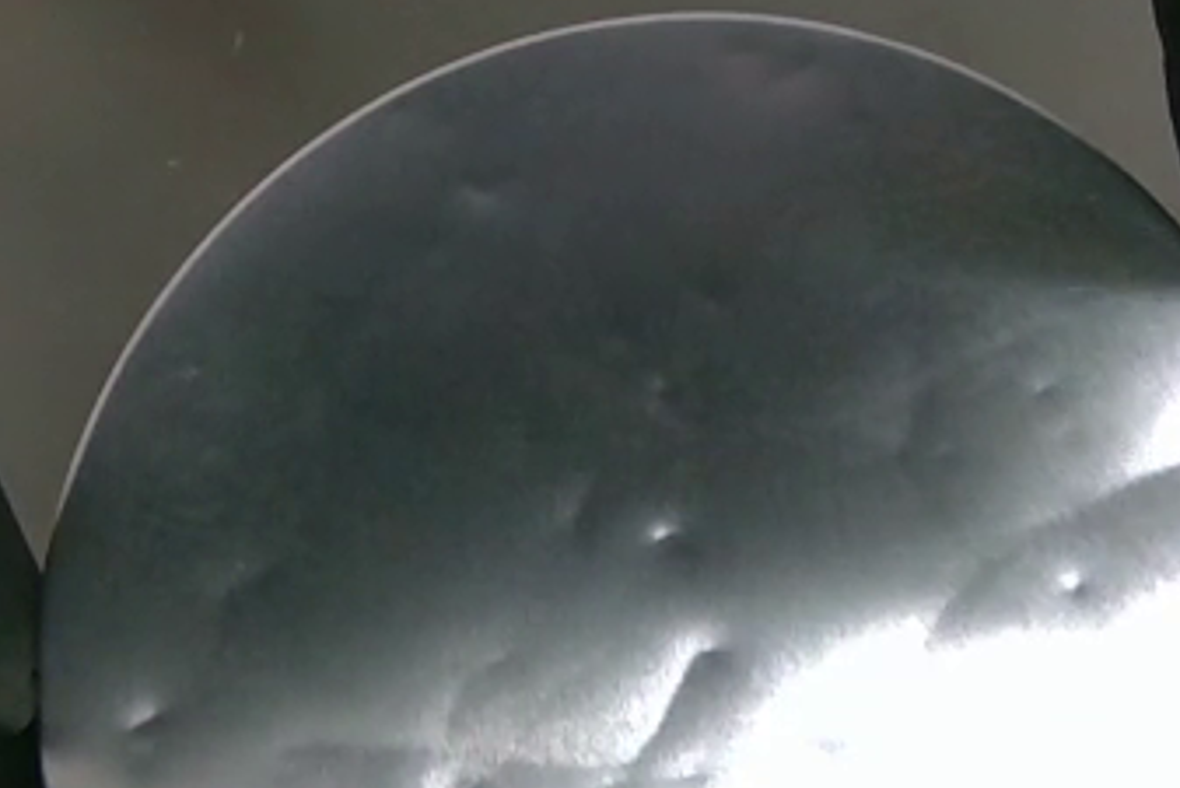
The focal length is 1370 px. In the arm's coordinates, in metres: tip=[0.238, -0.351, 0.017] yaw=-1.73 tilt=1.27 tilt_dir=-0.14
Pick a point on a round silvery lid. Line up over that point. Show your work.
Round silvery lid: at (695, 614)
Where the gripper would land: (684, 521)
Error right in the image ≈ 0.005 m
Error up in the image ≈ -0.024 m
Image right, in the arm's axes = (cos(yaw), sin(yaw)) = (cos(-1.73), sin(-1.73)) = (-0.159, -0.987)
Image up, in the arm's axes = (-sin(yaw), cos(yaw)) = (0.987, -0.159)
Move = error right × image right + error up × image up = 0.005 × (-0.159, -0.987) + (-0.024) × (0.987, -0.159) = (-0.024, -0.001) m
Target = tip + move = (0.238, -0.351) + (-0.024, -0.001) = (0.214, -0.352) m
Distance to move = √((-0.024)² + (-0.001)²) = 0.024 m
Lined up already (within 0.02 m)? 0.024 ≥ 0.02, so no
